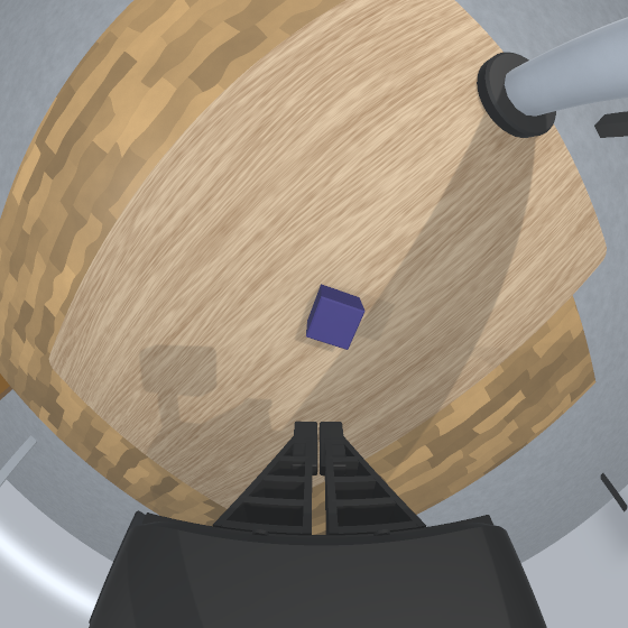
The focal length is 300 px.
[request] In this picture, how far from the camera is the cube at (334, 317)?
[reply] Looks like 24.5cm.
[request] What's the distance to point (18, 186) from the camera position?
[reply] Roughly 22.8cm from the viewpoint.
[request] So which is further, point (376, 65) or point (527, 268)?
[reply] Looks like point (527, 268).
